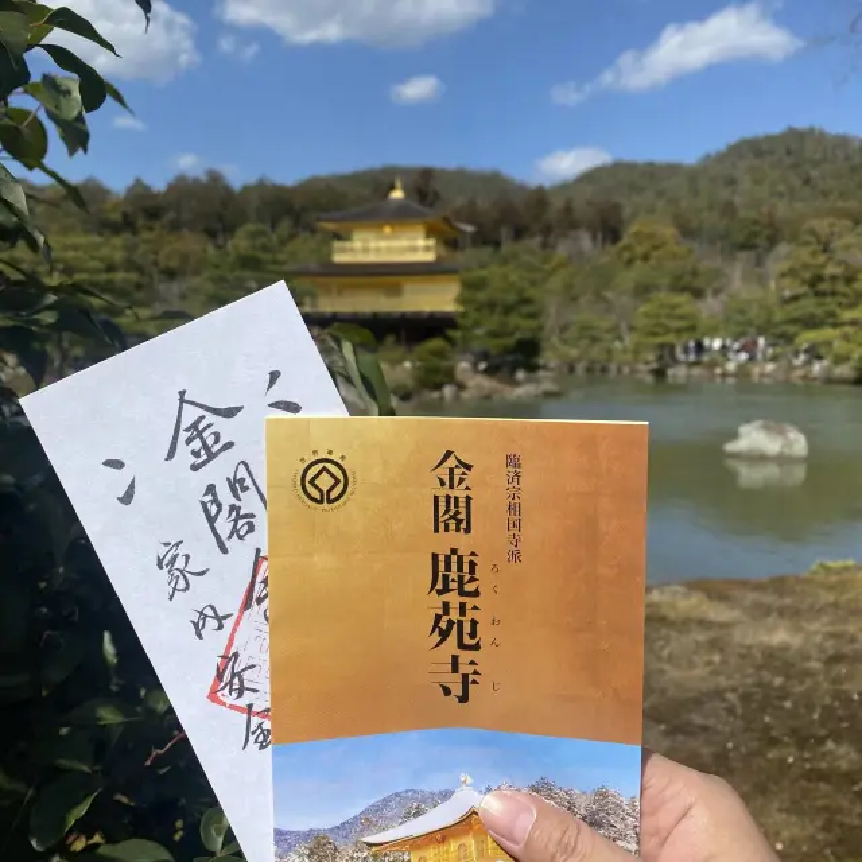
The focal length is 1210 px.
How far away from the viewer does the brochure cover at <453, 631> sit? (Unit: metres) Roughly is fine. 0.33 metres.
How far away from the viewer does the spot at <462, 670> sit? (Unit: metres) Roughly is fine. 0.33 metres.
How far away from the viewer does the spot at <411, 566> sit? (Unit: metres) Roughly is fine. 0.33 metres.
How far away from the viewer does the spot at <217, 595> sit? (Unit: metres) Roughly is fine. 0.34 metres.
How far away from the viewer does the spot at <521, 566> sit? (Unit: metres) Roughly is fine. 0.33 metres.
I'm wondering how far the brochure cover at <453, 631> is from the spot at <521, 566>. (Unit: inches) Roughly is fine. 1 inch.
